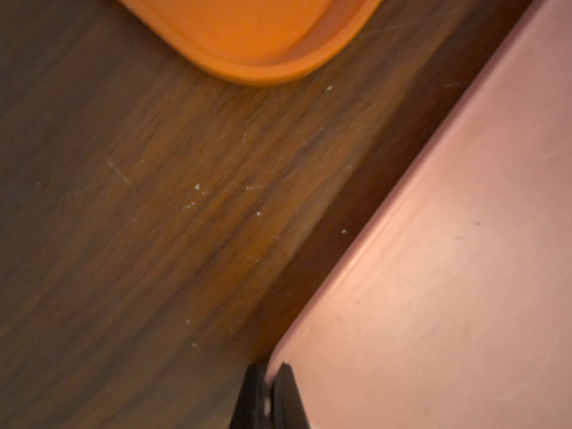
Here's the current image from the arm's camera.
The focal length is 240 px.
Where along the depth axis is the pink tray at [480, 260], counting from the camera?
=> 9.8 cm or so.
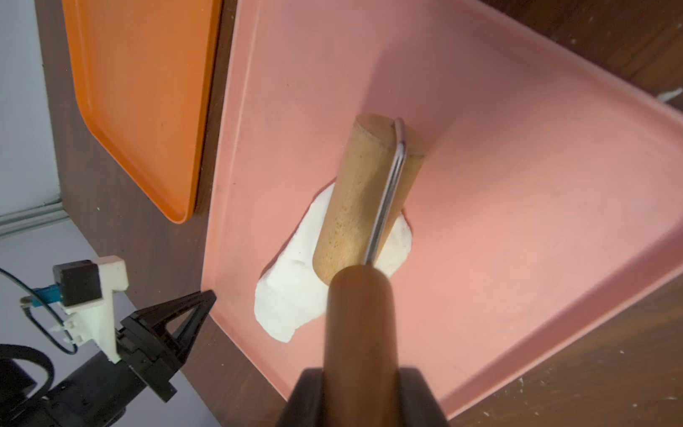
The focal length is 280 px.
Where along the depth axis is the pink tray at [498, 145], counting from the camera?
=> 15.2 cm or so.
